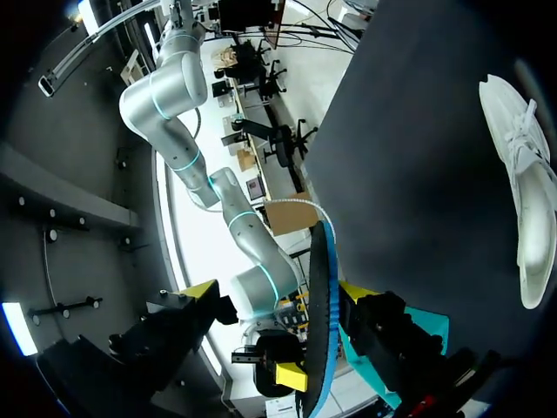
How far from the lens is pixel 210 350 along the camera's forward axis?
2392mm

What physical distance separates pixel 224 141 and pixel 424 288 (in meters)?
3.308

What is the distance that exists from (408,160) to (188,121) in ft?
14.572

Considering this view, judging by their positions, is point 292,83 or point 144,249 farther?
point 144,249

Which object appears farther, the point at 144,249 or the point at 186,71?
the point at 144,249

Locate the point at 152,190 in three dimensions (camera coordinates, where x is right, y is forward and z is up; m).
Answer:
(-2.207, 2.726, 0.414)

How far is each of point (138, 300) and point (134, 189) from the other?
6.529 ft

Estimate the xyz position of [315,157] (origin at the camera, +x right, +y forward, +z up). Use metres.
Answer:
(0.172, 0.777, 0.249)

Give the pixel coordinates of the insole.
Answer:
(321, 314)

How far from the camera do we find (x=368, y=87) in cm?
33.1

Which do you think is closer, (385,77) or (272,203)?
(385,77)

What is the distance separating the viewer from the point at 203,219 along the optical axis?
3114mm

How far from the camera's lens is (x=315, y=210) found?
2.394 metres

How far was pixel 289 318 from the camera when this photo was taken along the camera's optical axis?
2496 millimetres

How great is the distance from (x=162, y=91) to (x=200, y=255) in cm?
313.5

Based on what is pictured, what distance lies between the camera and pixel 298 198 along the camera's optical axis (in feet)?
7.893

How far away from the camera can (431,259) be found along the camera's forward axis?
29.8 cm

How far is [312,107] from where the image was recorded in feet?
6.729
